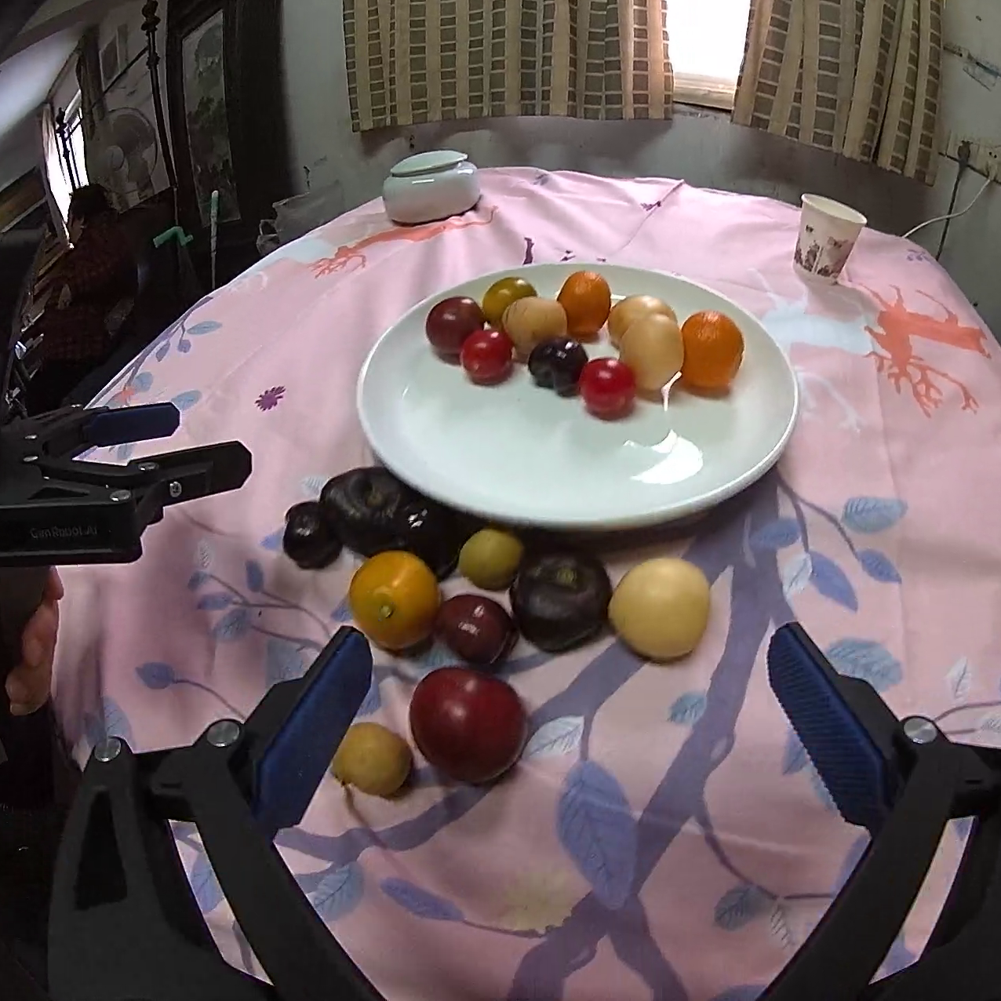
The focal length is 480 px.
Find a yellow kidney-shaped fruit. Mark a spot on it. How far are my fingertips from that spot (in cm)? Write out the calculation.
Where the fingertips would meet: at (576, 627), depth ≈ 12.9 cm
Yellow kidney-shaped fruit: at (659, 606), depth ≈ 17.0 cm
Ahead = object depth - fingertip depth = 17.0 - 12.9 = 4.1 cm
Right of the fingertips ≈ 3.0 cm
Down from the fingertips ≈ 0.4 cm
Straight-line distance = sqrt(ahead^2 + right^2 + down^2) = sqrt(4.1^2 + 3.0^2 + 0.4^2) = 5.1 cm
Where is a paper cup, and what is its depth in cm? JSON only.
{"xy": [829, 227], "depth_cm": 36.8}
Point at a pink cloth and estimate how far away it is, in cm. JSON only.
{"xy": [667, 850], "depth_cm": 13.1}
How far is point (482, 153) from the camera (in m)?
1.080
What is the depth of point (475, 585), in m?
0.201
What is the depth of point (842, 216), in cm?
35.8
